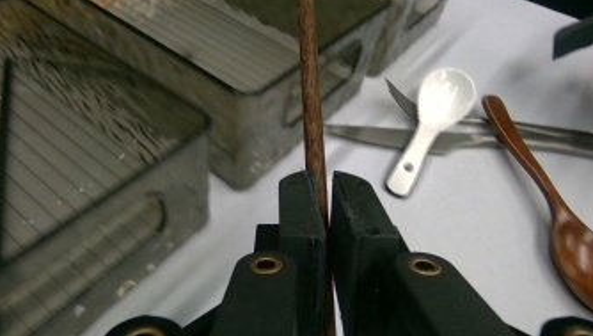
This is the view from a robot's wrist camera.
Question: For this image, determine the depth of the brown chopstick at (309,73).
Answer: 12.6 centimeters

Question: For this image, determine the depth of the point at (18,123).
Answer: 24.9 centimeters

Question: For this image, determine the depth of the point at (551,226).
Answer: 24.8 centimeters

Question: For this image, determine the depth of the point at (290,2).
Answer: 33.1 centimeters

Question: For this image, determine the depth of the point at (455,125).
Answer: 31.1 centimeters

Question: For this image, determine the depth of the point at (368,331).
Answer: 8.0 centimeters

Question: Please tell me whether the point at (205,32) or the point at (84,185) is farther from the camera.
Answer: the point at (205,32)

